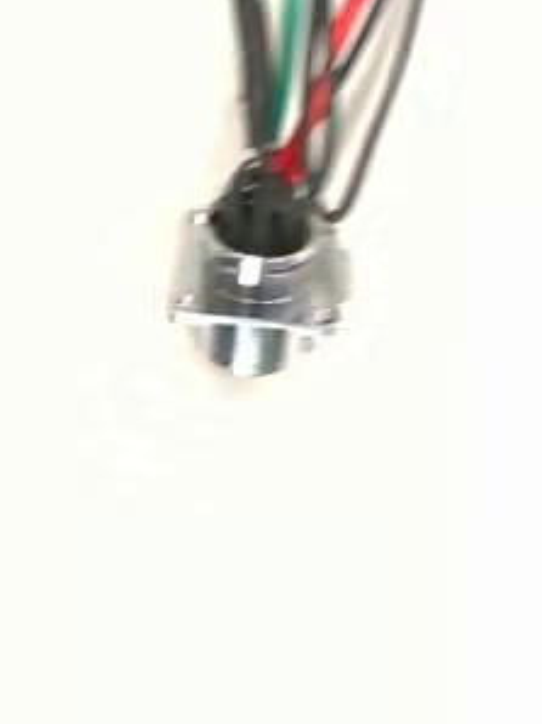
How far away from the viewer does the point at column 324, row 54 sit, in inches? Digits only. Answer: 7.3
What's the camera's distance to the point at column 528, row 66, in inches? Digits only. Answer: 7.2
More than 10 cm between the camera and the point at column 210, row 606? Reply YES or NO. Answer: YES
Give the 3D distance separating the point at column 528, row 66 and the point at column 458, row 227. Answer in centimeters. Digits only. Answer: 3.5
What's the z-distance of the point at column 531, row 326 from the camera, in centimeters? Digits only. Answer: 20.2
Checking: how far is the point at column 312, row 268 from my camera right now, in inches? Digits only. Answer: 7.1
